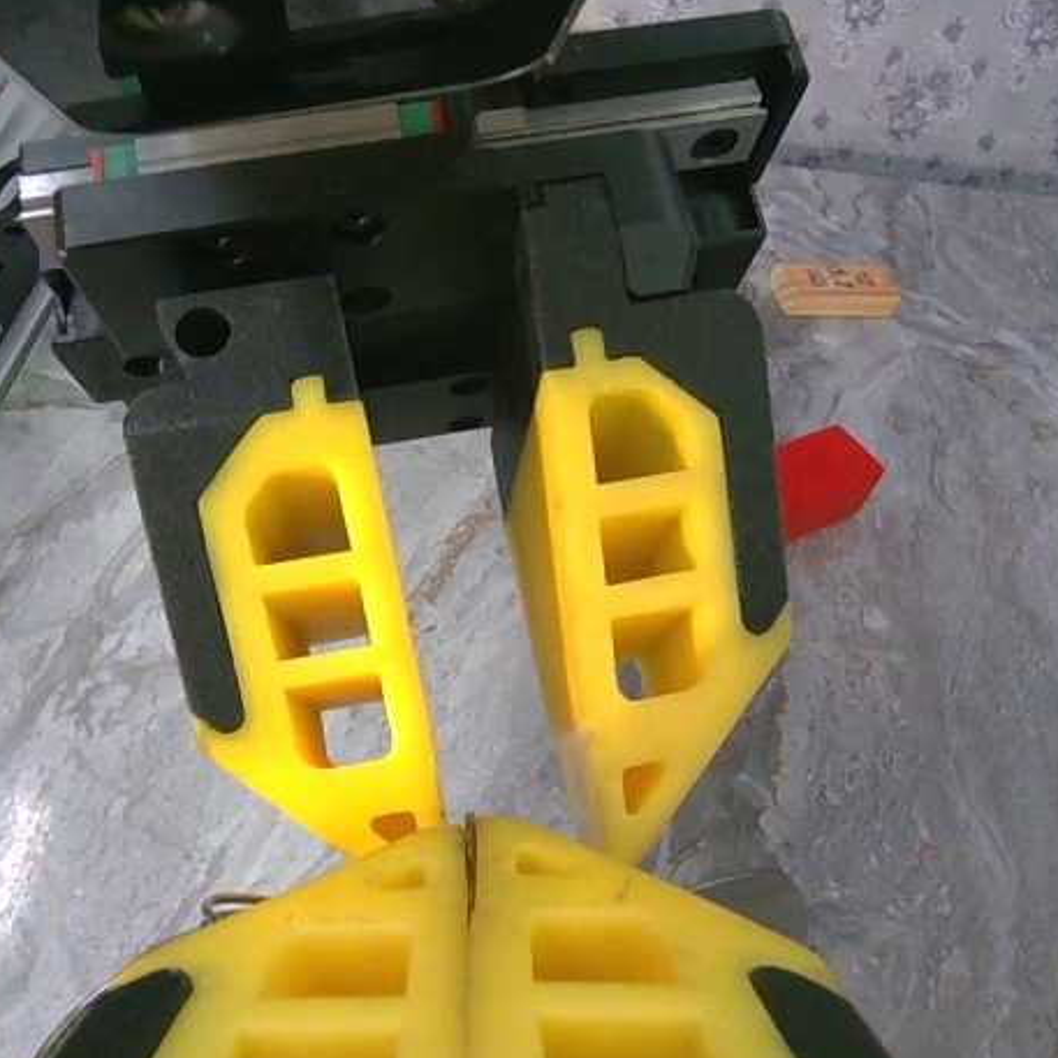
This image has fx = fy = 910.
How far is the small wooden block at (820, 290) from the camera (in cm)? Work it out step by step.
Real span ≈ 6.7 cm
Opposite edges: (772, 290), (899, 290)
Apparent span = 899 − 772 = 127 px
Depth = focal length × real span / apparent span = 910 × 6.7 / 127 = 48.0 cm
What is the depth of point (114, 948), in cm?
25.3
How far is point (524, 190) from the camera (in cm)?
10.5
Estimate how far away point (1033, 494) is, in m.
0.405
